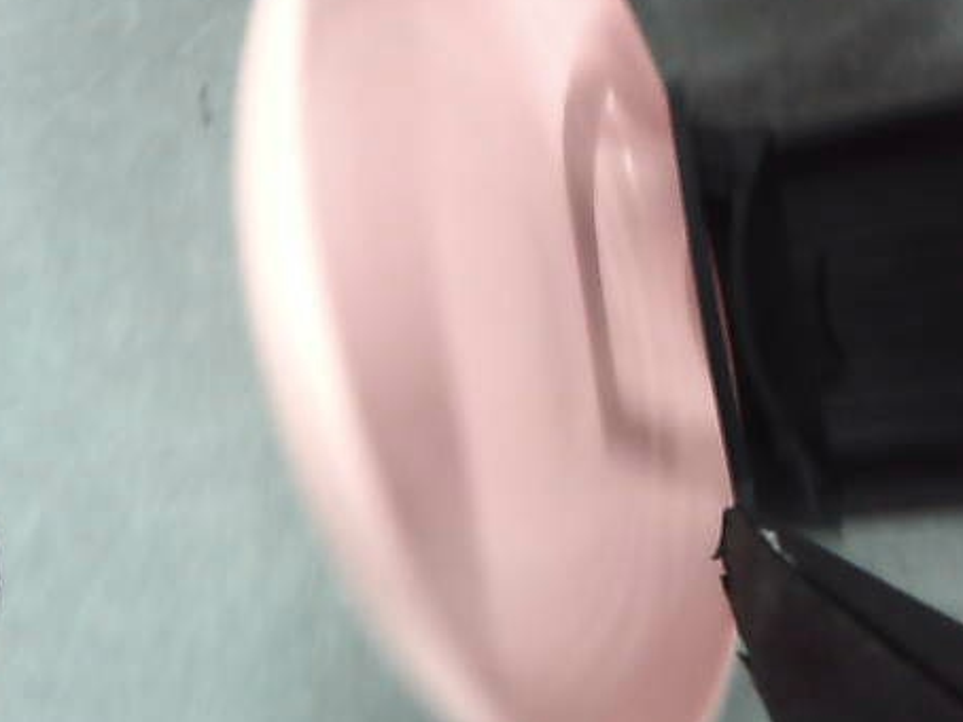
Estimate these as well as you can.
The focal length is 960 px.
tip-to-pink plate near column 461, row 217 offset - right 0.024 m, up 0.009 m and forward 0.126 m
